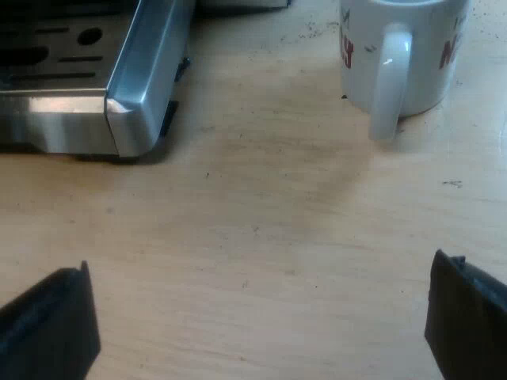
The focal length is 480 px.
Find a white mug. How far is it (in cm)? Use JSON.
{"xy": [400, 45], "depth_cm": 27.0}
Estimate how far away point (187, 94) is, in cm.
39.0
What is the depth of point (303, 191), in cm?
32.6
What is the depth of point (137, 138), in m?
0.33
